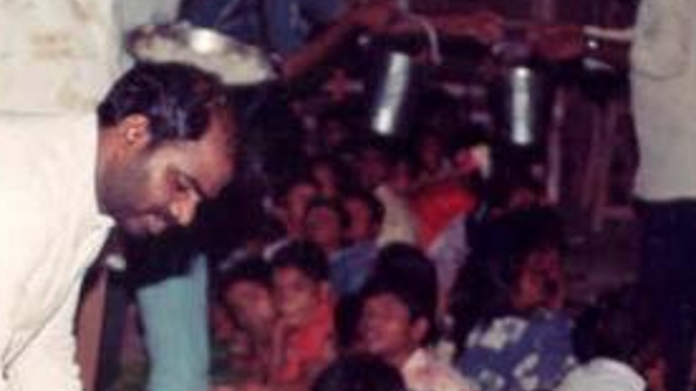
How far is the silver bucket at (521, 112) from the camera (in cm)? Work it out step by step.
Endpoints: (525, 63), (525, 150)
Physical span ≈ 40.2 cm
Apparent span = 150 - 63 = 87 px
Focal length ≈ 2640 px
Distance = focal length · physical span / apparent span = 2640 · 40.2 / 87 = 1219.9 cm
